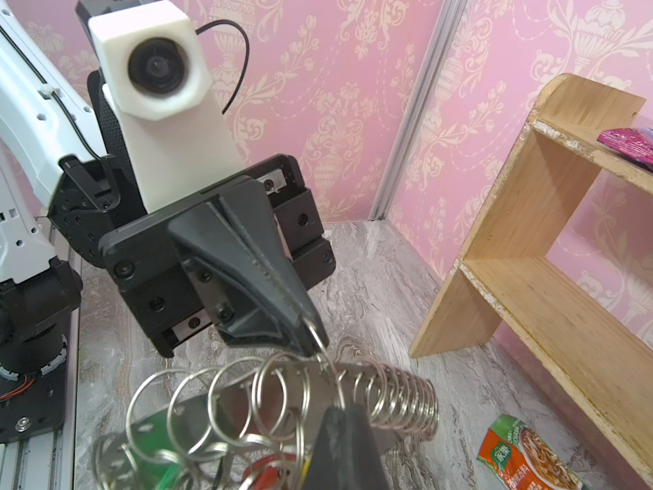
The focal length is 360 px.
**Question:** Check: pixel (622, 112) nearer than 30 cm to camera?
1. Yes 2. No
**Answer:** 2

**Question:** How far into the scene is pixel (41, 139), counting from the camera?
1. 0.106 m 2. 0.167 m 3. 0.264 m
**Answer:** 3

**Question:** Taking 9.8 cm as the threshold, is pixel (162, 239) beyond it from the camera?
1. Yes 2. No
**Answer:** 1

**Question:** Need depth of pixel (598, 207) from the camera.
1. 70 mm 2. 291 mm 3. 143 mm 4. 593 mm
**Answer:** 4

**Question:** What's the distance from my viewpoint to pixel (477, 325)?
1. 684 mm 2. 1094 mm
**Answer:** 1

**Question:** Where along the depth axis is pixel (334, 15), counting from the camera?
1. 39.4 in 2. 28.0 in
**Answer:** 2

